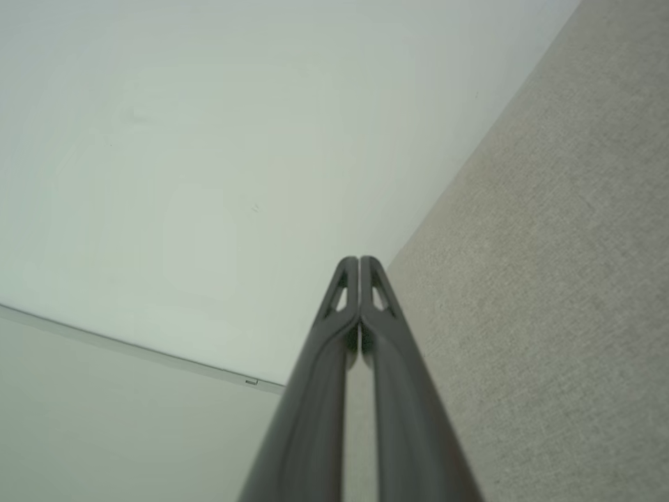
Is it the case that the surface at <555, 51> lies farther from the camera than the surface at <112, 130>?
No
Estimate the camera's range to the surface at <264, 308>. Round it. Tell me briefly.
Somewhere near 91 centimetres.
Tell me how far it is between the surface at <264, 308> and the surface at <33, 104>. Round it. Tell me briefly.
Around 64 centimetres.
